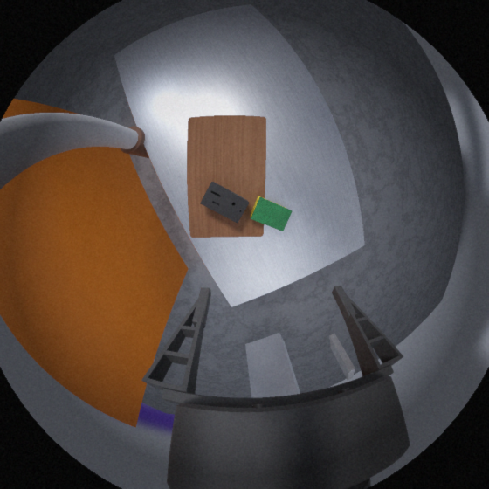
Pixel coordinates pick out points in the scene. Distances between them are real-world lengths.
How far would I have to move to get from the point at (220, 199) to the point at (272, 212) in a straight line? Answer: 6.0 inches
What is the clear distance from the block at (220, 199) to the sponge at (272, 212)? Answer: 1.0 inches
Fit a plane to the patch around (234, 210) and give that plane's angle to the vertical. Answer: 90°
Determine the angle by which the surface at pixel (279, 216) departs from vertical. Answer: 90°
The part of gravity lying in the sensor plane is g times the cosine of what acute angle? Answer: 69°
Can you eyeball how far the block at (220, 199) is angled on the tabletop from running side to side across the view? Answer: 30°
